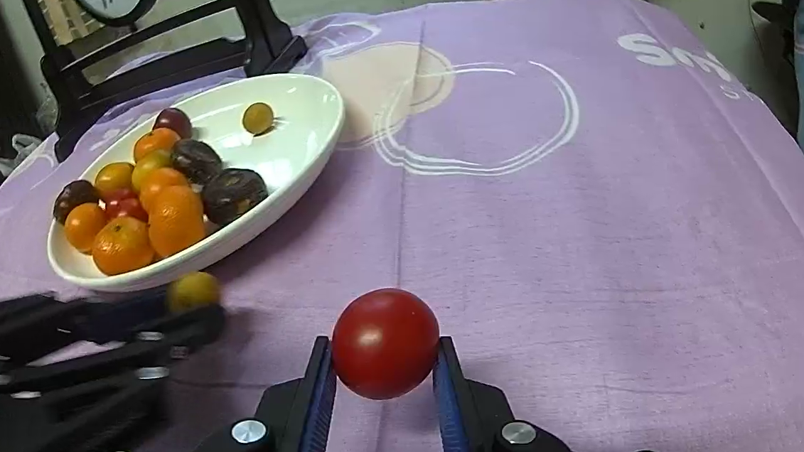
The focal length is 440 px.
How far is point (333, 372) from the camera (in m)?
0.11
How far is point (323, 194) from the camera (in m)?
0.28
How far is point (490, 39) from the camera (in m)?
0.38
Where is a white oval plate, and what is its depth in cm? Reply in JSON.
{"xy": [289, 157], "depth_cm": 31.1}
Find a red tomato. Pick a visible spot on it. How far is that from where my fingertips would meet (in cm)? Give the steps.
Where the fingertips would meet: at (388, 360), depth ≈ 12.9 cm
Red tomato: at (384, 340), depth ≈ 10.6 cm
Forward = object depth − fingertip depth = 10.6 − 12.9 = -2.3 cm
Right of the fingertips ≈ -0.1 cm
Down from the fingertips ≈ -1.2 cm
Total distance = √(forward² + right² + down²) = √((-2.3)² + (-0.1)² + (-1.2)²) = 2.6 cm
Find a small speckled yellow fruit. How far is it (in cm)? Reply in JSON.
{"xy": [198, 288], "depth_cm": 18.9}
